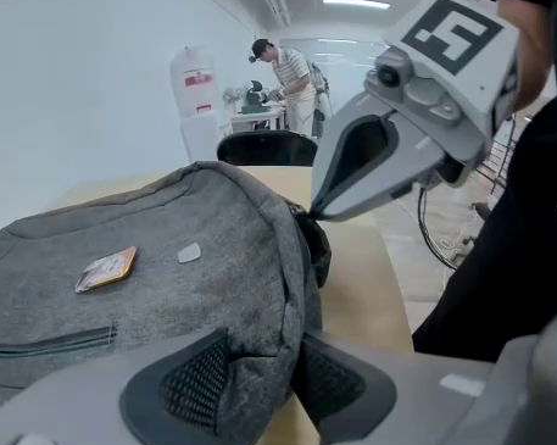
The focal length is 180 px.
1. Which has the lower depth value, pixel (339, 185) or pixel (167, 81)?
pixel (339, 185)
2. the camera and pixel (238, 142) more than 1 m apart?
nope
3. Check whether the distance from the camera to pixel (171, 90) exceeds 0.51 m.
yep
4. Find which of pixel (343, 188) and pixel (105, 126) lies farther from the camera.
pixel (105, 126)
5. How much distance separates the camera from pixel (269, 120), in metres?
1.765 m
